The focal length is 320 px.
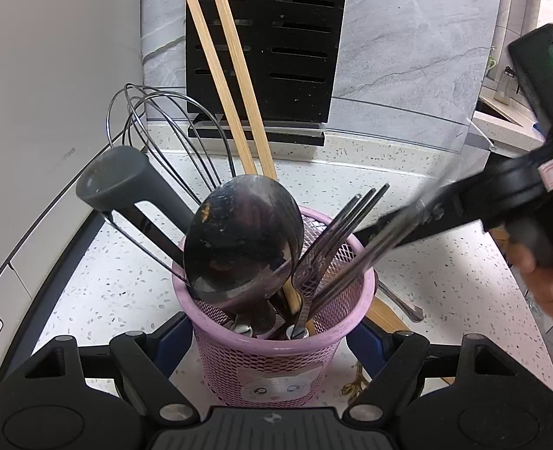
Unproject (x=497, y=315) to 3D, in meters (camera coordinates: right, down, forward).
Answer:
(0.203, 0.079, 0.237)

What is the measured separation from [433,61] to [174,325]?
1.325 feet

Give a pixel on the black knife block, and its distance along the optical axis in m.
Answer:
[266, 39], 0.290 m

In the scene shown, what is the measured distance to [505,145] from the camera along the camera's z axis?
0.867 metres

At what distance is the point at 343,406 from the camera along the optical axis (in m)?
0.175

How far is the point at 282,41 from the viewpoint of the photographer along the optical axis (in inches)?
11.43

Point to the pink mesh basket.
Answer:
(271,360)

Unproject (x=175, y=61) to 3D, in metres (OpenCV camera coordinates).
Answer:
(-0.121, -0.200, 0.345)

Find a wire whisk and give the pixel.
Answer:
(167, 134)

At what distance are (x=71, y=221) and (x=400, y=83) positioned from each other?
0.393 meters

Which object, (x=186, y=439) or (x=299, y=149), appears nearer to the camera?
(x=186, y=439)

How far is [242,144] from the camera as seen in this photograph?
160 mm

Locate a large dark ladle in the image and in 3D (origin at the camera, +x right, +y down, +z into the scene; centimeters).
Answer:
[243,238], at (-0.9, 0.4, 9.1)

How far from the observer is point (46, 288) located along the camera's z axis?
209 millimetres

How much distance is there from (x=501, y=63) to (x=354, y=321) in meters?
1.698

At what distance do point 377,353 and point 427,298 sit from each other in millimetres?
175

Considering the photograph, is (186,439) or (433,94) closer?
(186,439)

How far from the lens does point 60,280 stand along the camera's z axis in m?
0.223

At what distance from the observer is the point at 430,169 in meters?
0.413

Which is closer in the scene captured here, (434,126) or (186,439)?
(186,439)

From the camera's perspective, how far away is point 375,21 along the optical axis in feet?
1.019
